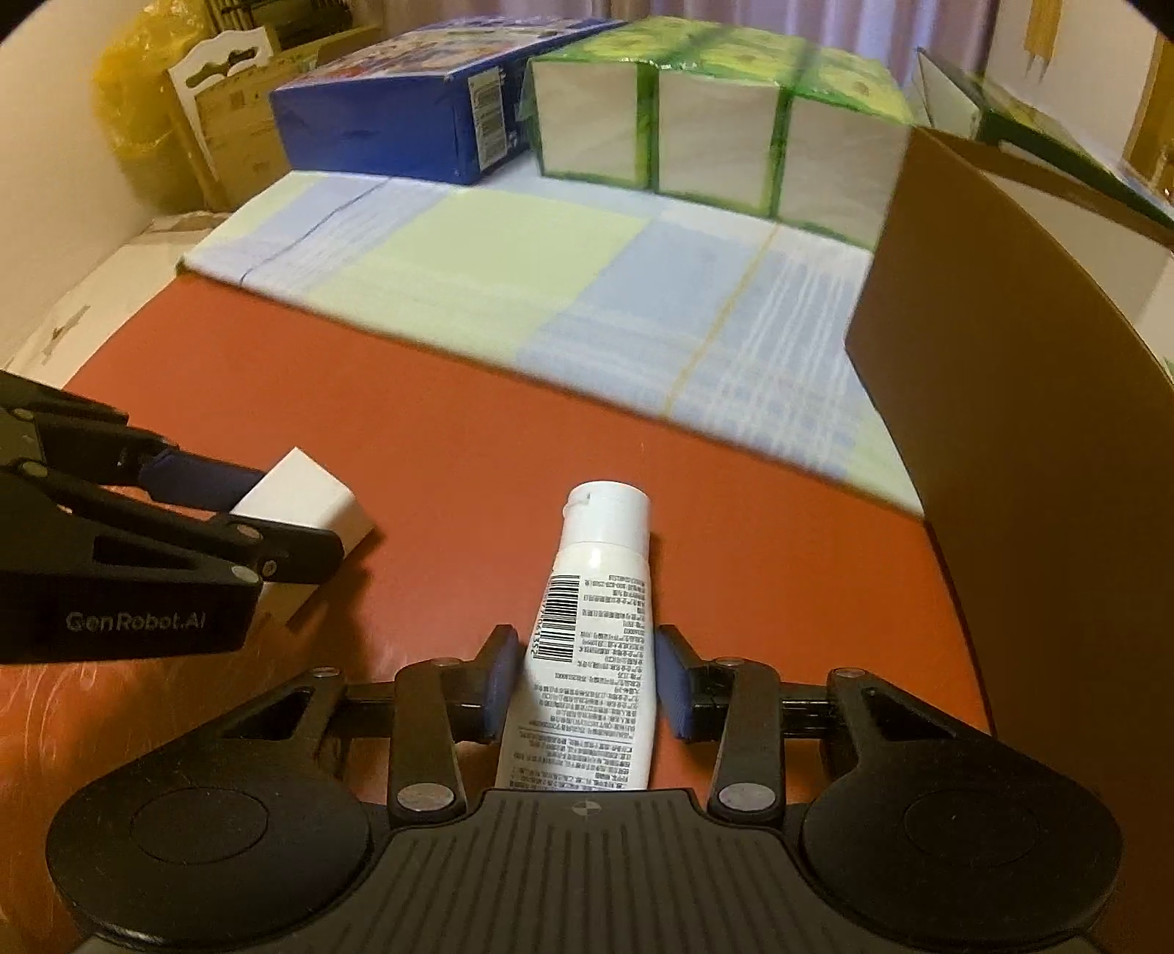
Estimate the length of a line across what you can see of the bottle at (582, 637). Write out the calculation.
True size ≈ 3.0 cm
Edges: (533, 631), (652, 646)
Size in pixels = √((652 − 533)² + (646 − 631)²) = 120 px
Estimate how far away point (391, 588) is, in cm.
18.2
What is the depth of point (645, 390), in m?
0.223
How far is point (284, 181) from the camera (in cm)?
38.1
